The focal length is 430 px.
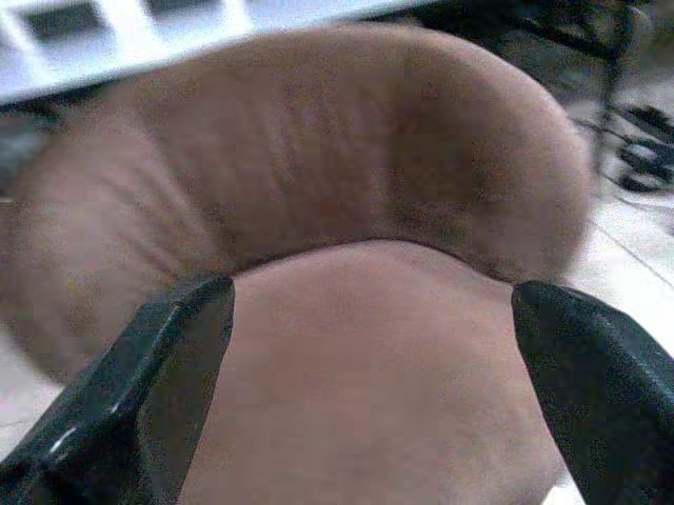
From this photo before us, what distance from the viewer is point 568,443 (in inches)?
3.12

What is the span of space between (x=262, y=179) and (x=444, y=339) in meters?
0.376

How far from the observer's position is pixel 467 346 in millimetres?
552

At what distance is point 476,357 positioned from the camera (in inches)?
21.22

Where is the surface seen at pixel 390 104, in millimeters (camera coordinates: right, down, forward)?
(73, -227, 640)

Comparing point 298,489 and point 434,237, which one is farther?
point 434,237

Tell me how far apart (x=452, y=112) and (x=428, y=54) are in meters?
0.097

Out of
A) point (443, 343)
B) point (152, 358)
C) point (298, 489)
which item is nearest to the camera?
point (152, 358)

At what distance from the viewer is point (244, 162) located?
679mm

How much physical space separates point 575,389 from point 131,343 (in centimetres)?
7.9

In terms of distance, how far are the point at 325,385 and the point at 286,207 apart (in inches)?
12.41

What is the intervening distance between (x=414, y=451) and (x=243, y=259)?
435mm

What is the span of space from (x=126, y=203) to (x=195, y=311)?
0.624 m

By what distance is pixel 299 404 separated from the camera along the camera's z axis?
0.519m

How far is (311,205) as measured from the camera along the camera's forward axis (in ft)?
2.377

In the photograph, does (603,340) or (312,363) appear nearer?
(603,340)

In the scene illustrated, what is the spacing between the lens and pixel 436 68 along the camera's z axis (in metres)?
0.608

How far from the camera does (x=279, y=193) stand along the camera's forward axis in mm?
706

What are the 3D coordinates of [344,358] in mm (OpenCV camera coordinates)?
(4, 135, 561)

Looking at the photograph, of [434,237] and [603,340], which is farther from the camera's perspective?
[434,237]

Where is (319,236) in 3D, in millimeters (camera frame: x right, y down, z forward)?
(-39, -34, 758)

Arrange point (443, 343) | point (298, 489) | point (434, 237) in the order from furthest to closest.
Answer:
point (434, 237) > point (443, 343) > point (298, 489)

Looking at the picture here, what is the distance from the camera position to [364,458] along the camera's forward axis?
0.463 metres
